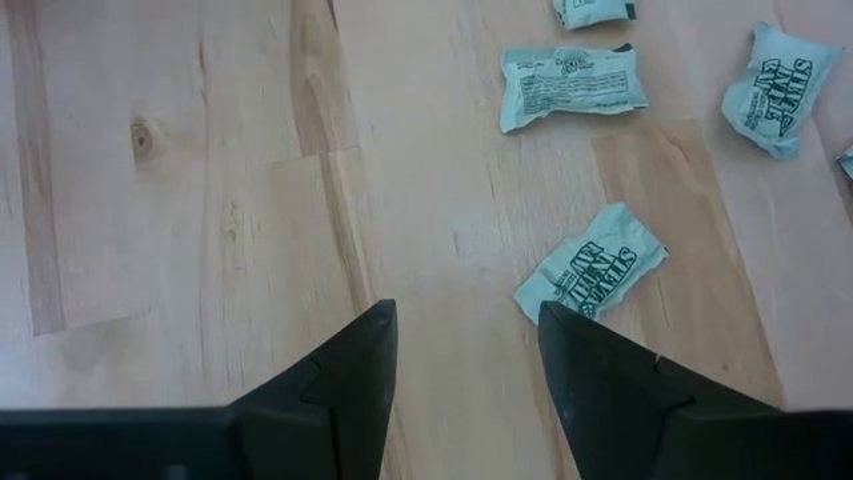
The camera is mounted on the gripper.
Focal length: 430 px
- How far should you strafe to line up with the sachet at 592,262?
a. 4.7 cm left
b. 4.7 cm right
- b.
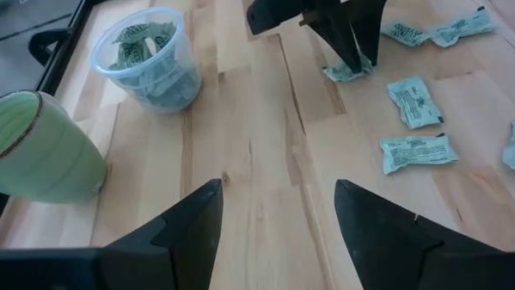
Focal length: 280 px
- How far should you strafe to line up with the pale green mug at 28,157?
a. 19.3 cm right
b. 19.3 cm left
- b.
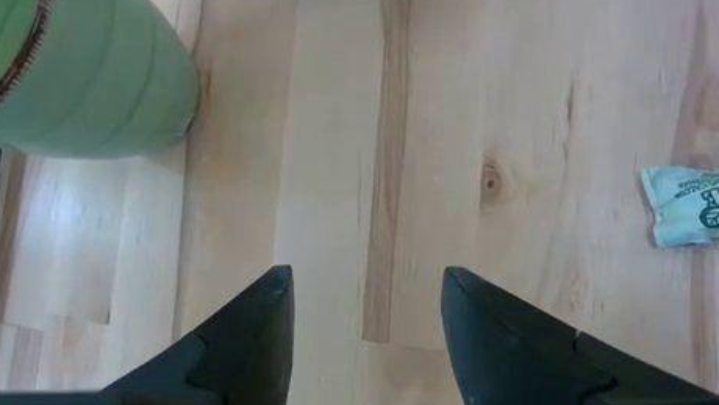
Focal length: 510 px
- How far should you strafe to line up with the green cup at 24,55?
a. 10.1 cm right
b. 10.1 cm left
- b.
